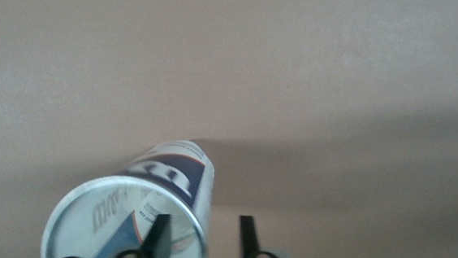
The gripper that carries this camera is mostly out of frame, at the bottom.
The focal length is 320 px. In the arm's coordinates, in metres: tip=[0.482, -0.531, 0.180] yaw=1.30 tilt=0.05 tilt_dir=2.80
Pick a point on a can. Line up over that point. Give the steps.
Can: at (103, 218)
Where the gripper would land: (204, 245)
Gap right in the image ≈ -0.063 m
Gap up in the image ≈ 0.006 m
Image right, in the arm's axes = (cos(yaw), sin(yaw)) = (cos(1.30), sin(1.30)) = (0.267, 0.964)
Image up, in the arm's axes = (-sin(yaw), cos(yaw)) = (-0.964, 0.267)
Move = gap right × image right + gap up × image up = -0.063 × (0.267, 0.964) + 0.006 × (-0.964, 0.267) = (-0.023, -0.059) m
New position = tip + move = (0.482, -0.531) + (-0.023, -0.059) = (0.459, -0.590) m
Distance to move = √((-0.023)² + (-0.059)²) = 0.063 m
Lined up before the move (within 0.02 m)? 0.063 ≥ 0.02, so no
